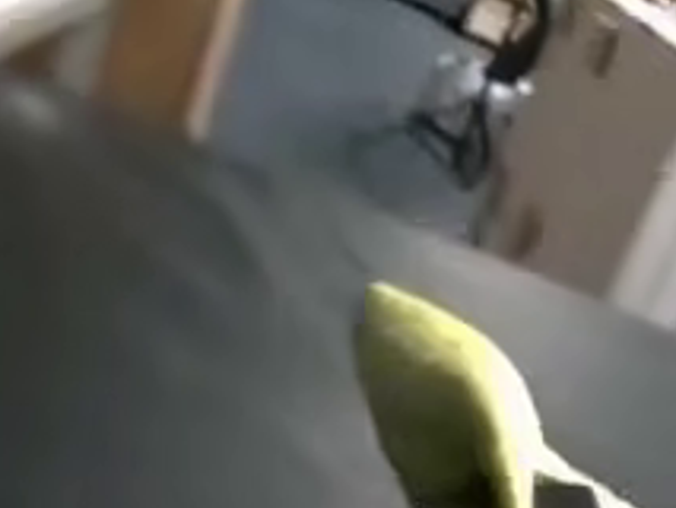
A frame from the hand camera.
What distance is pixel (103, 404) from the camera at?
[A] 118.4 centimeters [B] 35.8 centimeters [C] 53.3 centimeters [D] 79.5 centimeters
B
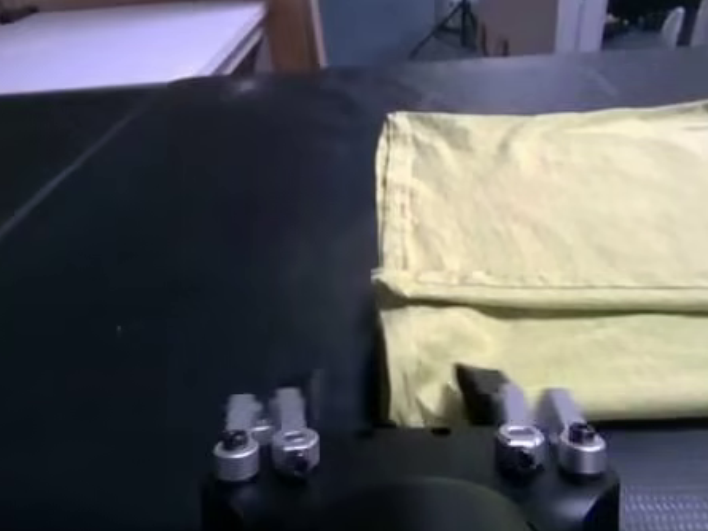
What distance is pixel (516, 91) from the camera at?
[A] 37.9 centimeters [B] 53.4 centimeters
B
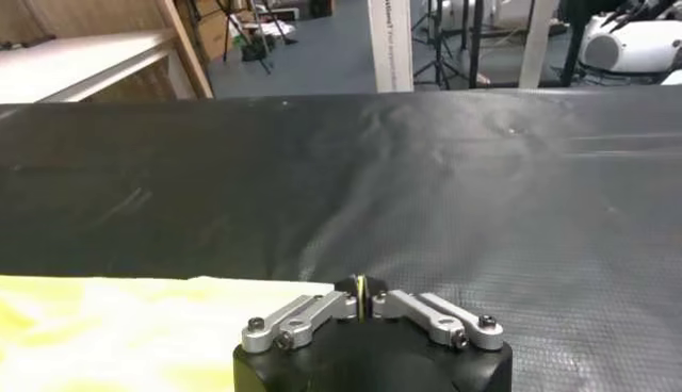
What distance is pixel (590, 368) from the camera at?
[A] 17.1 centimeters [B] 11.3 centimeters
A
